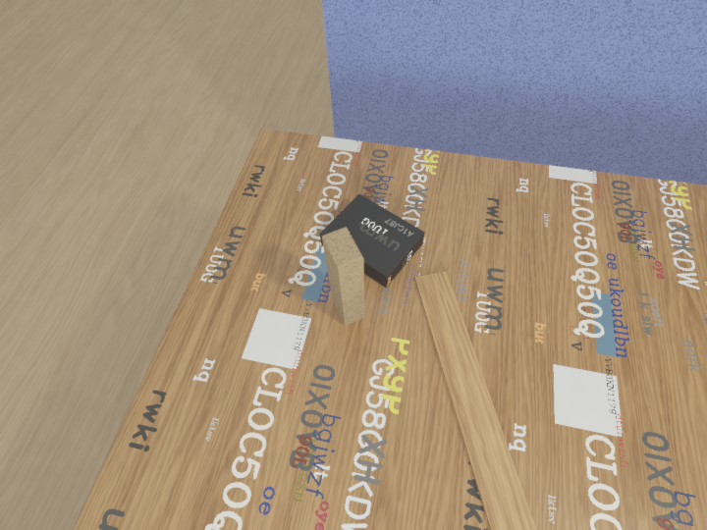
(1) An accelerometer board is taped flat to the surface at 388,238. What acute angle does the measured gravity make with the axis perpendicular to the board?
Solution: 0 deg.
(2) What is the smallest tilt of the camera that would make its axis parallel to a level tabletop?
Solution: 59 deg.
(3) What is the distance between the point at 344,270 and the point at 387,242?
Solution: 12 cm.
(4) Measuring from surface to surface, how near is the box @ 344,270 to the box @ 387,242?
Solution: 2 cm.
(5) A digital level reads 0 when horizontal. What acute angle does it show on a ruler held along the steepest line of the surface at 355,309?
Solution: 90 deg.
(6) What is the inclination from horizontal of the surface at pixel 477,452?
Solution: 0 deg.
